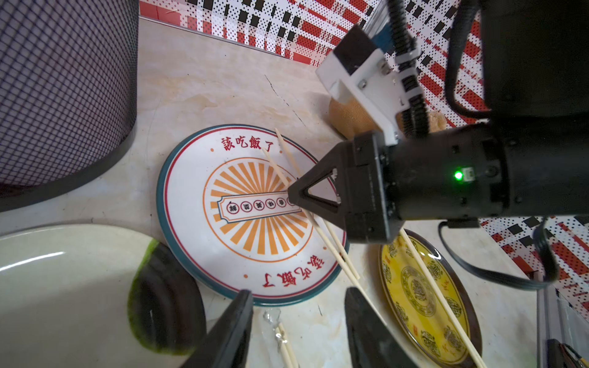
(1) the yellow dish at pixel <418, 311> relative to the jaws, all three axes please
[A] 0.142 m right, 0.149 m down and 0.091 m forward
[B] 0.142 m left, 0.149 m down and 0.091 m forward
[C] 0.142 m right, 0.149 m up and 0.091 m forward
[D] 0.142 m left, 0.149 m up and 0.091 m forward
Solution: [A]
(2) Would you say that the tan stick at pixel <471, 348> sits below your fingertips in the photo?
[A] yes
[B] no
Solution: [A]
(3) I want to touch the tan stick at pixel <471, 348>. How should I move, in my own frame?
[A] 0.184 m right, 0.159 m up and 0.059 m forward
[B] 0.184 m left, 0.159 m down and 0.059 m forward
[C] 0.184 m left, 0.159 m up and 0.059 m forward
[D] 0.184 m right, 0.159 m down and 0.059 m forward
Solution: [D]
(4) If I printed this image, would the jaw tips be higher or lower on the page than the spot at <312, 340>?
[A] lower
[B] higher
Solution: [B]
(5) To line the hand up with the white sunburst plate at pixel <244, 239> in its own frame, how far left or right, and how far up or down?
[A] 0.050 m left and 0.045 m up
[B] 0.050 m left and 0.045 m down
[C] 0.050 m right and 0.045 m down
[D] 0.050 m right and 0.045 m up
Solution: [B]
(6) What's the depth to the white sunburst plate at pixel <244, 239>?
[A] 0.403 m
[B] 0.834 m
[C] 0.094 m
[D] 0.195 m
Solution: [D]
